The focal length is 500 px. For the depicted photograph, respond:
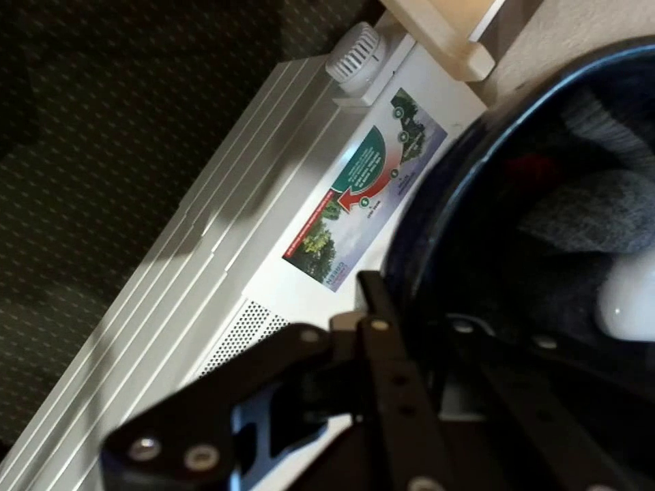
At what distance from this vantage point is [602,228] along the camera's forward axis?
0.601 ft

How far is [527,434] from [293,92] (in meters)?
0.700

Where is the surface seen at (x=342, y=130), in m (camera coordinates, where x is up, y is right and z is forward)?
(0.118, 0.015, 0.516)

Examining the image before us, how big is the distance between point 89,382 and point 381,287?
730mm

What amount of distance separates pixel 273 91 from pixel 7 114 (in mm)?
498

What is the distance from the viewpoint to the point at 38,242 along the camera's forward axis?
3.158ft

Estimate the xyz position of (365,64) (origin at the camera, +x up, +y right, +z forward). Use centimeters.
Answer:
(17.5, 3.6, 48.8)

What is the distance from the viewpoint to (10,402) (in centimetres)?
103.9

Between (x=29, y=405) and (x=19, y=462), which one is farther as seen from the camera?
(x=29, y=405)

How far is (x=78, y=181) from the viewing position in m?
0.960

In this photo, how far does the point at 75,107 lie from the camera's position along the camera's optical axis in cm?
92.5

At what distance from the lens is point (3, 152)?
898 mm

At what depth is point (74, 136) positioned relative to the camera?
0.937 meters

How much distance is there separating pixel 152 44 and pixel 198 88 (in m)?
0.114

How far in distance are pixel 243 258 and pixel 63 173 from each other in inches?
23.73

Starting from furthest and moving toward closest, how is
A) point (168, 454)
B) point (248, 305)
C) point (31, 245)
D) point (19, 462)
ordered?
point (31, 245), point (19, 462), point (248, 305), point (168, 454)

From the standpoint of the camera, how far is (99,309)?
1.048 meters

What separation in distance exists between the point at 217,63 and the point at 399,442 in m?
1.032

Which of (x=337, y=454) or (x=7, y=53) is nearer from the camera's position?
(x=337, y=454)

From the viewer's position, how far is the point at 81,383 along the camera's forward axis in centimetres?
77.1

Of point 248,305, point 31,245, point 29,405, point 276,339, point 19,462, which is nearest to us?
point 276,339

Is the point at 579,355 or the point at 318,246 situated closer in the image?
the point at 579,355

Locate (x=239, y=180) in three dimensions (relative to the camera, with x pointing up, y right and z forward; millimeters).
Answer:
(92, -124, 702)
